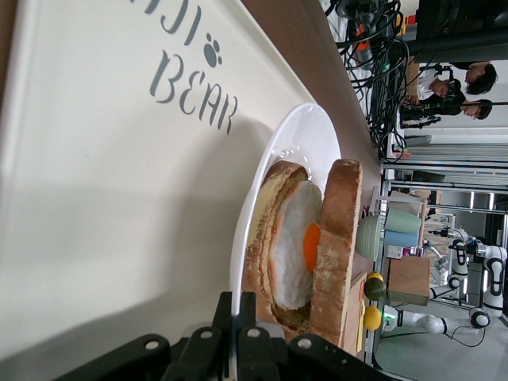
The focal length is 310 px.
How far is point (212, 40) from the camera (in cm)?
19.4
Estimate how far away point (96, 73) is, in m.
0.126
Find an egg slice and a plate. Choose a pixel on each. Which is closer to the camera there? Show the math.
Egg slice: pixel (290, 275), depth ~ 18.5 cm
Plate: pixel (304, 139), depth ~ 23.3 cm
Depths: 18.5 < 23.3
Closer to the camera: egg slice
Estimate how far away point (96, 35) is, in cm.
12.5
